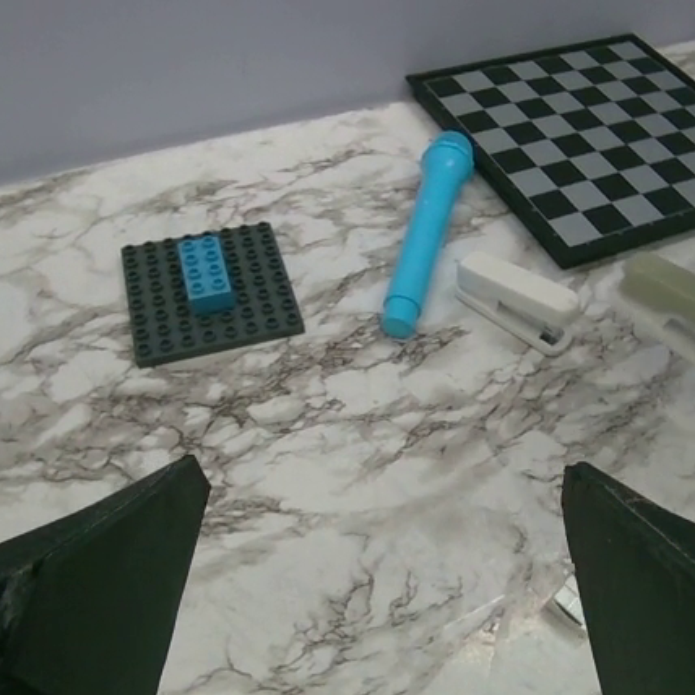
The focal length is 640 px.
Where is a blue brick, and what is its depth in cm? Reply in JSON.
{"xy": [205, 276], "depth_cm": 49.1}
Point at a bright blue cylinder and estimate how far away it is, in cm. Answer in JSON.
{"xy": [447, 163], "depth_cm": 57.7}
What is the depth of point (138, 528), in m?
0.12
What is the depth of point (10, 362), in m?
0.47
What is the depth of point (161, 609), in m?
0.12
